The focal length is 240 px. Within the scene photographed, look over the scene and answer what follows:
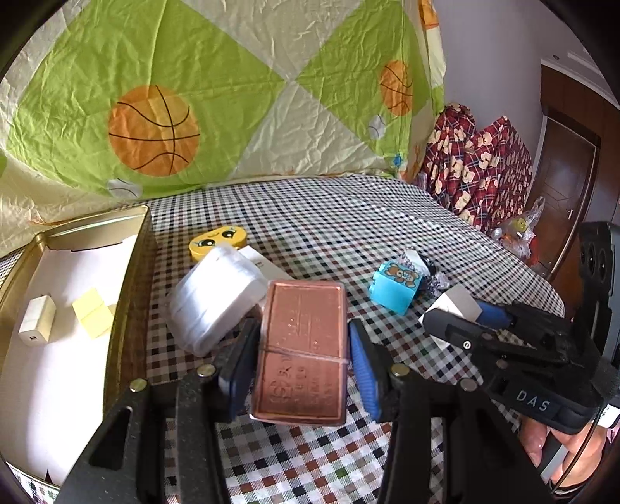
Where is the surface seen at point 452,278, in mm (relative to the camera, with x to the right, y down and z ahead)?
(195, 17, 264)

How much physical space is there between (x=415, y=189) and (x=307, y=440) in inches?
22.82

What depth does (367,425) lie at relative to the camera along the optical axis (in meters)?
0.124

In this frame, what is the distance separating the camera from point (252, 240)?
284 mm

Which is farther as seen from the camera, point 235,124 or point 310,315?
point 235,124

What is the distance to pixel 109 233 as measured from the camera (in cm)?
22.3

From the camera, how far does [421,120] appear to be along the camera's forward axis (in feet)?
1.895

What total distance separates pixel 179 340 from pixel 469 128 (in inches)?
40.08

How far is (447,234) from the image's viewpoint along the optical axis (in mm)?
367

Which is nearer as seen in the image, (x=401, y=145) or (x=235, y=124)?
(x=235, y=124)

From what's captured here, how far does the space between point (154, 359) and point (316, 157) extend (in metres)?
0.461

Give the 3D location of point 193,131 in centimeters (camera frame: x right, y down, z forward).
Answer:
(-17.6, -21.5, 30.8)

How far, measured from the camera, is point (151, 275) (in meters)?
0.205

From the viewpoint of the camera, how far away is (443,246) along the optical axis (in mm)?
332

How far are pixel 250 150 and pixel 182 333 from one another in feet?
1.149

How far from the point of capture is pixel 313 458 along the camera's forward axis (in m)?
0.105

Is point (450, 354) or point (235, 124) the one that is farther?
point (235, 124)

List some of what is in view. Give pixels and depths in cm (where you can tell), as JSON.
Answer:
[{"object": "copper-coloured tin", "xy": [302, 351], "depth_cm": 10.2}, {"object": "gold tray", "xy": [132, 279], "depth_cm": 14.7}, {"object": "yellow face box", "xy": [219, 240]}, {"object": "checked cloth", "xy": [349, 217], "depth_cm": 36.7}, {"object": "white packet", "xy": [215, 299], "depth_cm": 15.0}]
